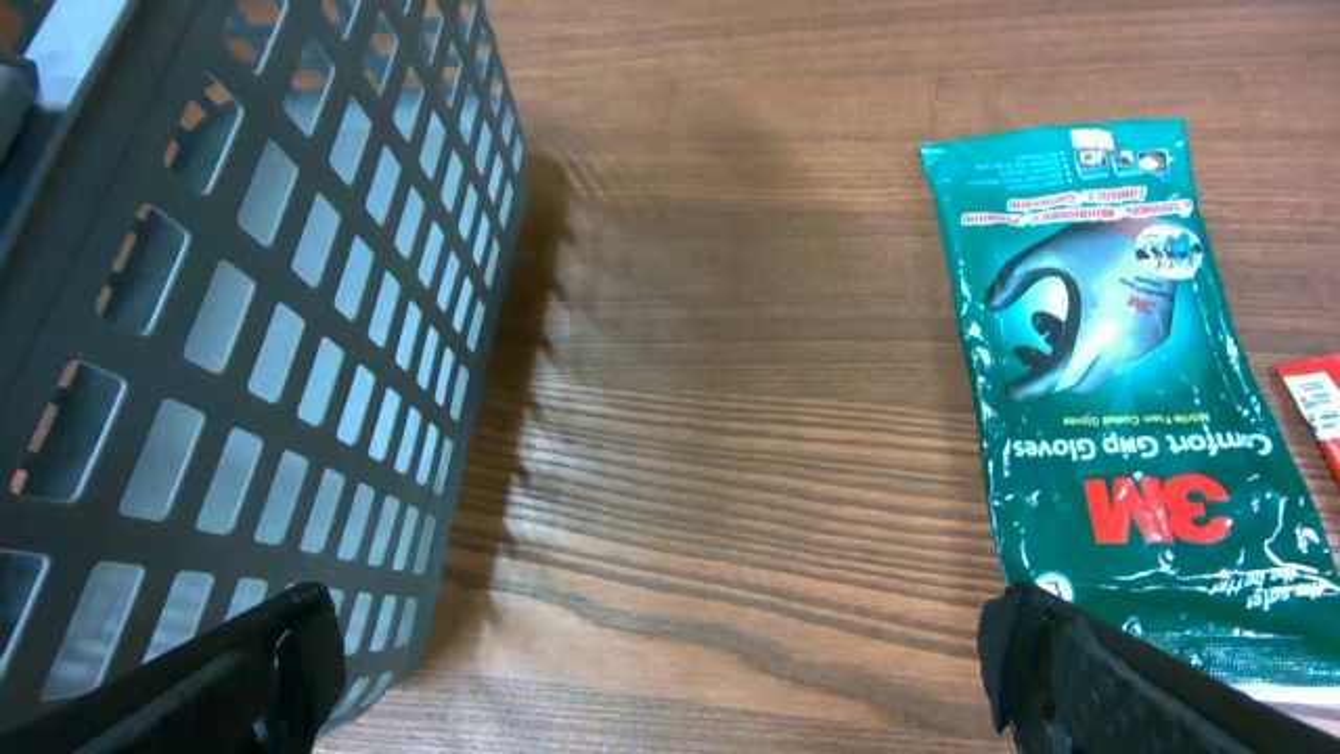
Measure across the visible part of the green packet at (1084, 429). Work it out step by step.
Real span ≈ 13.2 cm
Opposite edges: (982, 449), (1261, 396)
Span in the image = sqrt((1261 - 982)^2 + (449 - 396)^2) = 284 px
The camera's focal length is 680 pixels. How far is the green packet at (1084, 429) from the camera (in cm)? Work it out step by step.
Distance from the camera = focal length * real span / span in the image = 680 * 13.2 / 284 = 31.6 cm
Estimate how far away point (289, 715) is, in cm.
8.4
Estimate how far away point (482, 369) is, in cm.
36.2
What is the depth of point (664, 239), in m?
0.409
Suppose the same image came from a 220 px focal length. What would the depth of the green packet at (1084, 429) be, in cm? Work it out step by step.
Distance from the camera = focal length * real span / span in the image = 220 * 13.2 / 284 = 10.2 cm
